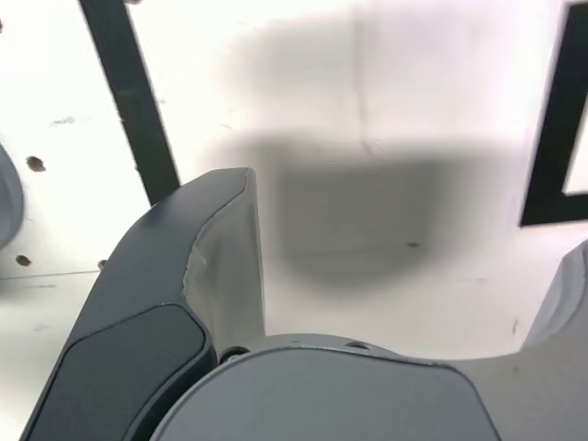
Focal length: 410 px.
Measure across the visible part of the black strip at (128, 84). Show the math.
Actual size ≈ 1.9 cm
Edges: (110, 90), (148, 79)
Size in the image = √((148 − 110)² + (90 − 79)²) = 40 px
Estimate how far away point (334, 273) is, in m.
0.24
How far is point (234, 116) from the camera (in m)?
0.19
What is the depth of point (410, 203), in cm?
21.0
